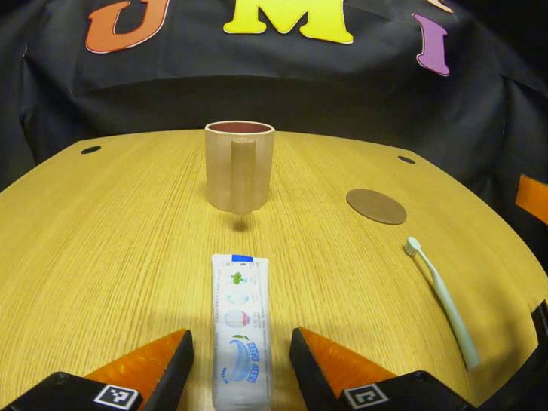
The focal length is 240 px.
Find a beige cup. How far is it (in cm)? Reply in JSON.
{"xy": [240, 164], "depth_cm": 19.8}
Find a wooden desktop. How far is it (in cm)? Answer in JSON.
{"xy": [66, 264], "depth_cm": 18.7}
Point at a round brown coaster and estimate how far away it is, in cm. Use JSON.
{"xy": [375, 206], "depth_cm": 30.3}
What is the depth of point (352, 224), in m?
0.264
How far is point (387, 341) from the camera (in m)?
0.145
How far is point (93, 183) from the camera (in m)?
0.324
